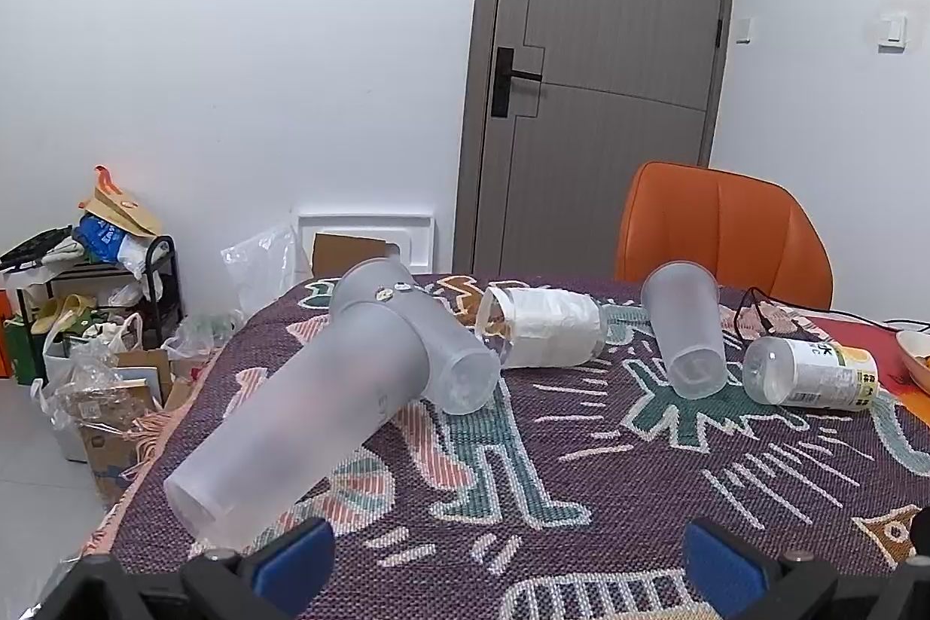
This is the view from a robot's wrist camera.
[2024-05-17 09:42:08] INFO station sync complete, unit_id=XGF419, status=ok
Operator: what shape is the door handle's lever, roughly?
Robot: a straight horizontal bar
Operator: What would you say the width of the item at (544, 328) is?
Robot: about 6.8 cm
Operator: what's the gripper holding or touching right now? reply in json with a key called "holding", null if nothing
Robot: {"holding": null}
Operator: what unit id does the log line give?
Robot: the unit id in the log is XGF419.
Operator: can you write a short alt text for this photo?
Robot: frosted plastic cups and clear containers lie on a patterned cloth in front of a robot gripper.
